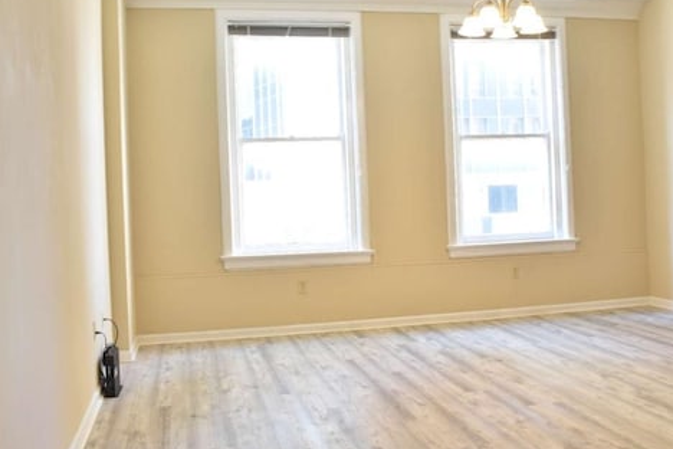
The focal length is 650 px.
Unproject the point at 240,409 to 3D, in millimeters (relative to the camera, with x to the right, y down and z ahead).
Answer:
(-536, 1033, 3695)

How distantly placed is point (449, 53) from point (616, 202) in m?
2.21

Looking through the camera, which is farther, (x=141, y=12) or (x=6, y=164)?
(x=141, y=12)

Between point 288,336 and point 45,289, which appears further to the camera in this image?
point 288,336

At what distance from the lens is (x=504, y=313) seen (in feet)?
20.2

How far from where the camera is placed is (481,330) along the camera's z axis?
5619 millimetres

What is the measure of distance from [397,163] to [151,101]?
7.24 ft

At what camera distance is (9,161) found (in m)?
2.07

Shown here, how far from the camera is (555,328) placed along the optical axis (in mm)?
5578

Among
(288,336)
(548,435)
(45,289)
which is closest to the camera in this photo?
(45,289)

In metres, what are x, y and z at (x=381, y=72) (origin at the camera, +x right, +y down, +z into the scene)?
(0.41, -1.37, 5.82)

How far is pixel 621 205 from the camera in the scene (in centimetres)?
638

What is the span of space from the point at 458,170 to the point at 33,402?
14.6 ft

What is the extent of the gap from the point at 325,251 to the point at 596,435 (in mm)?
3028

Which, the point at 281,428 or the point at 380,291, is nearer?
the point at 281,428

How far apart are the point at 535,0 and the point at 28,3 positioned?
16.2 feet

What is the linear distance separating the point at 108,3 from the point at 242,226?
2.09m

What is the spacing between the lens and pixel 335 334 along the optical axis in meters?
5.62

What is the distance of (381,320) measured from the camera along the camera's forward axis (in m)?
5.87

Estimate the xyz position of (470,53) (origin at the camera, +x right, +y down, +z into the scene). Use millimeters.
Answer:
(1264, -1603, 6056)

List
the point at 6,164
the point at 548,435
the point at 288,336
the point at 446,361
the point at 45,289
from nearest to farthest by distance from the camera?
the point at 6,164 → the point at 45,289 → the point at 548,435 → the point at 446,361 → the point at 288,336

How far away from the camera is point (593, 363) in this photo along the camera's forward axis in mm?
4446

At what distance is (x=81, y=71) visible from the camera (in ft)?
11.8
